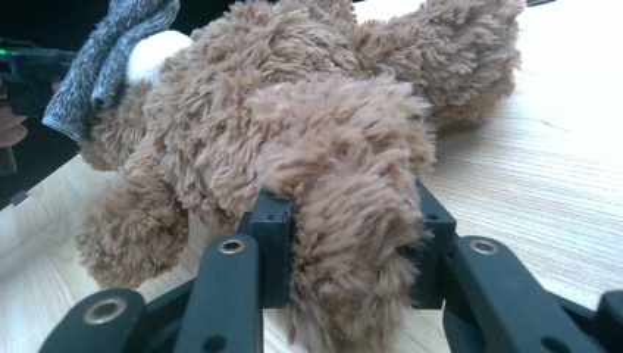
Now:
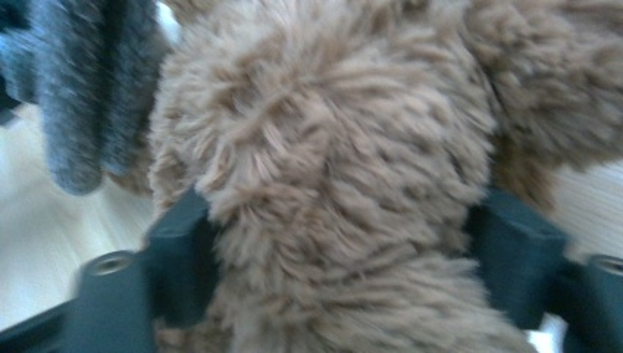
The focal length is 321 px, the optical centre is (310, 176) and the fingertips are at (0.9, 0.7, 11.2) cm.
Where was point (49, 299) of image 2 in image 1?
[41, 326]
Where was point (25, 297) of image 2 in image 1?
[20, 327]
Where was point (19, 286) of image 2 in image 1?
[16, 317]
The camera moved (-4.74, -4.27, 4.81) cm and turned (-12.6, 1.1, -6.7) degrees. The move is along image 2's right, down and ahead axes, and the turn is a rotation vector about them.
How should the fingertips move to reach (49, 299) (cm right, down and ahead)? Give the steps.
In image 1: (41, 326)
Lens distortion: small
Without the rotation = (41, 326) rotated by (12.6, -1.1, 6.7) degrees = (37, 218)
Parallax in y = 218 − 299 = -81 px
Pixels from centre = 218 − 176 = 42 px
Depth = (focal length × move down − pixels from centre × move ahead) ÷ parallax = (321 × (-4.27) − 42 × 4.81) ÷ (-81) = (-1370.67 − 202.02) ÷ (-81) = -1572.69 ÷ (-81) = 19.4 cm
Right of the camera ≈ -16.0 cm
Down from the camera ≈ 7.5 cm
Offset = (right, down, depth) − fingertips = (-16.0, 7.5, 19.4) − (0.9, 0.7, 11.2) = (-16.9, 6.8, 8.2) cm
Between the fingers? no
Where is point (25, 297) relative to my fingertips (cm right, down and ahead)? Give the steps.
In image 1: (20, 327)
Lens distortion: small
Without the rotation = (20, 327) rotated by (12.6, -1.1, 6.7) degrees = (17, 217)
Parallax in y = 217 − 297 = -80 px
Pixels from centre = 217 − 176 = 41 px
Depth = (focal length × move down − pixels from centre × move ahead) ÷ parallax = (321 × (-4.27) − 41 × 4.81) ÷ (-80) = (-1370.67 − 197.21) ÷ (-80) = -1567.88 ÷ (-80) = 19.6 cm
Right of the camera ≈ -17.6 cm
Down from the camera ≈ 7.5 cm
Offset = (right, down, depth) − fingertips = (-17.6, 7.5, 19.6) − (0.9, 0.7, 11.2) = (-18.5, 6.8, 8.4) cm
Between the fingers? no
